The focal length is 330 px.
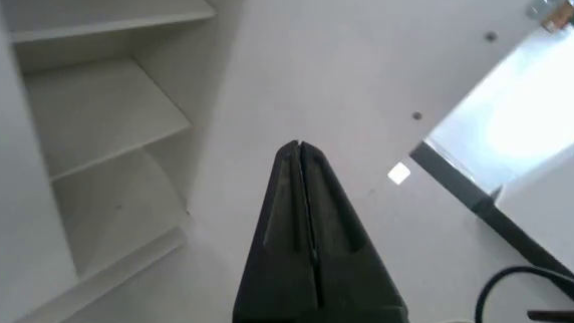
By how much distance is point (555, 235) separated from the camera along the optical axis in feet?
3.453

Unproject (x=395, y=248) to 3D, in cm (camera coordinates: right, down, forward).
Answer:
(32.7, 26.1, 99.2)

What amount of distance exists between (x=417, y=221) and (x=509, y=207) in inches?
12.96

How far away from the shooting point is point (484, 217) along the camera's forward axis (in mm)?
1172

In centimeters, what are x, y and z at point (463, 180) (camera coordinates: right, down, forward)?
(71.6, 7.6, 135.4)

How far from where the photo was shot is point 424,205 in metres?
1.135

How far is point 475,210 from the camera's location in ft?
4.076

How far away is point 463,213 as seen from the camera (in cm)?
118.1

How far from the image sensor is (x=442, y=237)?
106.7 centimetres

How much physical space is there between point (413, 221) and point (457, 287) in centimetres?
22.3

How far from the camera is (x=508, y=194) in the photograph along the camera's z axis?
3.693 ft

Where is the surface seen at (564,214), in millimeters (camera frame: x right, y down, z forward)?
(854, 163, 1030)

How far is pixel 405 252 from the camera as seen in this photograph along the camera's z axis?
0.987 metres

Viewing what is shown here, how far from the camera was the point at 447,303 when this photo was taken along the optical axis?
37.18 inches
